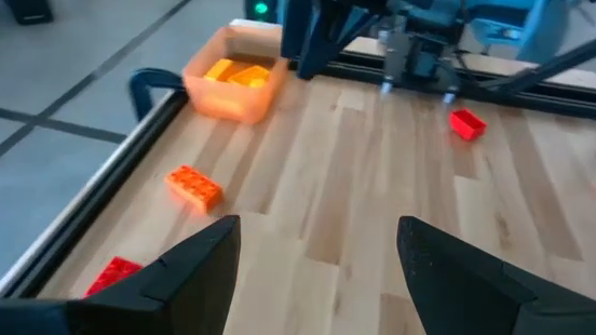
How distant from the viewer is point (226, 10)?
3.00m

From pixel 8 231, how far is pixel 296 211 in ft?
4.86

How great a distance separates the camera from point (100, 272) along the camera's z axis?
318 millimetres

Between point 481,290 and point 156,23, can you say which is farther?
point 156,23

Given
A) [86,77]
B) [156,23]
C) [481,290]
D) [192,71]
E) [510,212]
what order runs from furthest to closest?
[156,23]
[86,77]
[192,71]
[510,212]
[481,290]

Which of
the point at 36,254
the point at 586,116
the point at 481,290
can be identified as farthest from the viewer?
the point at 586,116

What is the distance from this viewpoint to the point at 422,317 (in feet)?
0.30

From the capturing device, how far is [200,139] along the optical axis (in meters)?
0.49

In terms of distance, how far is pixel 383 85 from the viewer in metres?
0.61

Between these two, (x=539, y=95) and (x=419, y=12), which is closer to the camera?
(x=419, y=12)

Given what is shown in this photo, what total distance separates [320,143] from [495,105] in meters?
0.32

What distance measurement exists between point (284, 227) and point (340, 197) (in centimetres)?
8.2

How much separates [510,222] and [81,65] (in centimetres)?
260.6

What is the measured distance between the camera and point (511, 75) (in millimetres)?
619

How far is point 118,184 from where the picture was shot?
417 mm

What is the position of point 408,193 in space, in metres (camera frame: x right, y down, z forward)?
(0.138, 0.033, 0.437)

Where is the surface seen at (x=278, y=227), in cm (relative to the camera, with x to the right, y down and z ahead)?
(-2.2, 6.7, 38.9)

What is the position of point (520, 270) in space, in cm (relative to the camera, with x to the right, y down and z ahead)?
(4.6, 2.1, 7.2)

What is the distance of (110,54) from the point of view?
2.40m

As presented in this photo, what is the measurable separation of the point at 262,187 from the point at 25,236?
1.38 metres

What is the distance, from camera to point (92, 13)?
2.85 meters

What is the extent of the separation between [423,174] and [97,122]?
1.88m

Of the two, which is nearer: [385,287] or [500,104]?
[385,287]
